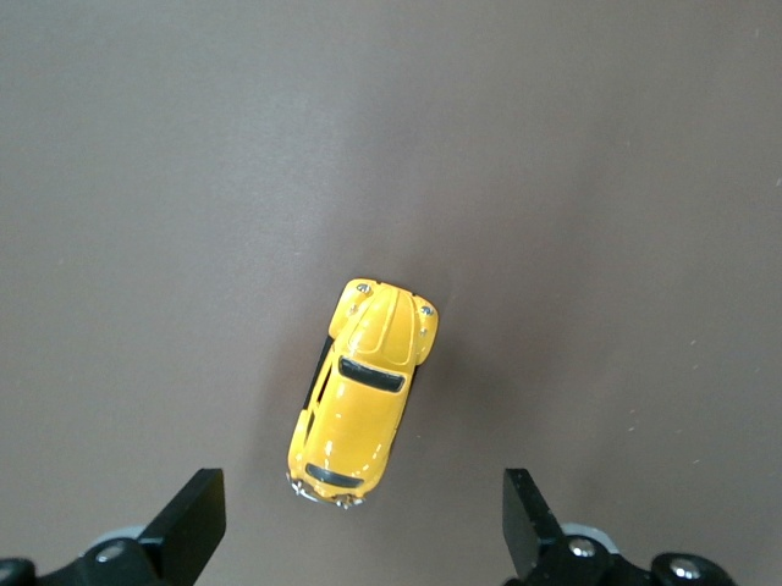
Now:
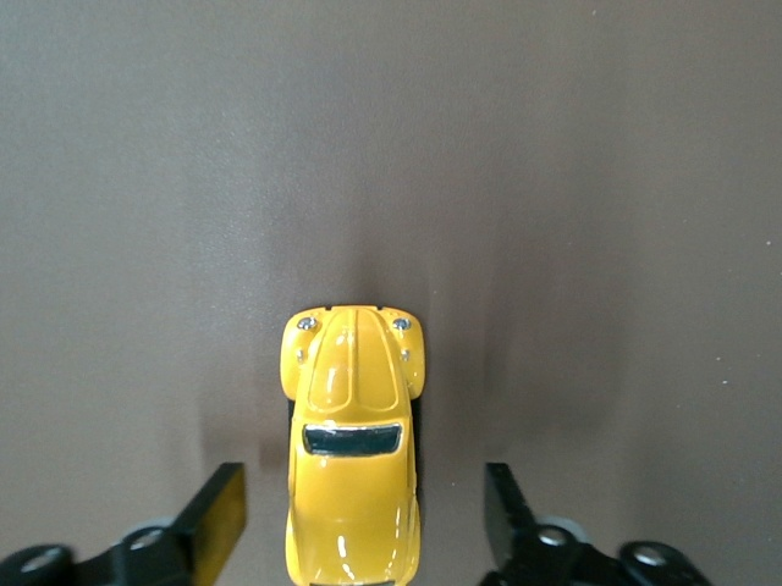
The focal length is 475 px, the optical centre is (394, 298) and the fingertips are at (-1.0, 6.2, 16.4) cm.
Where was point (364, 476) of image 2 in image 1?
[371, 401]
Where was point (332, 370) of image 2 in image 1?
[372, 326]
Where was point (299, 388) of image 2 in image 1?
[344, 331]
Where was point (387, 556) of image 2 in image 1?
[364, 462]
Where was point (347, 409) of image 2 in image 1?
[373, 355]
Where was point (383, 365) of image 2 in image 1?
[406, 334]
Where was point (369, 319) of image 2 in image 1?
[406, 299]
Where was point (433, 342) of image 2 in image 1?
[441, 331]
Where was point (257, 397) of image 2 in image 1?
[307, 330]
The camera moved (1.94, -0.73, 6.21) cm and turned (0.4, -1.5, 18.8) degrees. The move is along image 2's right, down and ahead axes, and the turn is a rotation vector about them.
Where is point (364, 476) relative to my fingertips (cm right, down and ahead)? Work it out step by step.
In image 1: (371, 401)
Lens distortion: small
Without the rotation = (371, 401) rotated by (-0.4, 1.5, -18.8) degrees = (418, 404)
Shift in y = 404 - 476 = -72 px
Pixels from centre = 404 - 298 = 106 px
Depth = (focal length * move down - pixels from centre * move ahead) / shift = (475 * (-0.73) - 106 * 6.21) / (-72) = (-346.75 - 658.26) / (-72) = -1005.01 / (-72) = 14.0 cm
Right of the camera = (x - centre x) * depth / focal length = (364 - 394) * 14.0 / 475 = -0.9 cm
Down from the camera = (y - centre y) * depth / focal length = (476 - 298) * 14.0 / 475 = 5.2 cm
From the fingertips = (right, down, depth) - fingertips = (-0.9, 5.2, 14.0) - (-1.0, 6.2, 16.4) = (0.1, -1.0, -2.4) cm
Between the fingers? maybe
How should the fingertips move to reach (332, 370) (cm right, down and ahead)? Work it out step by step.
In image 1: (372, 326)
Lens distortion: small
Without the rotation = (372, 326) rotated by (-0.4, 1.5, -18.8) degrees = (395, 333)
Shift in x = 395 - 332 = 63 px
Pixels from centre = 395 - 394 = 1 px
Depth = (focal length * move right - pixels from centre * move ahead) / shift = (475 * 1.94 - 1 * 6.21) / 63 = (921.5 - 6.21) / 63 = 915.29 / 63 = 14.5 cm
Right of the camera = (x - centre x) * depth / focal length = (332 - 394) * 14.5 / 475 = -1.9 cm
Down from the camera = (y - centre y) * depth / focal length = (370 - 298) * 14.5 / 475 = 2.2 cm
From the fingertips = (right, down, depth) - fingertips = (-1.9, 2.2, 14.5) - (-1.0, 6.2, 16.4) = (-0.9, -4.0, -1.9) cm
Between the fingers? no
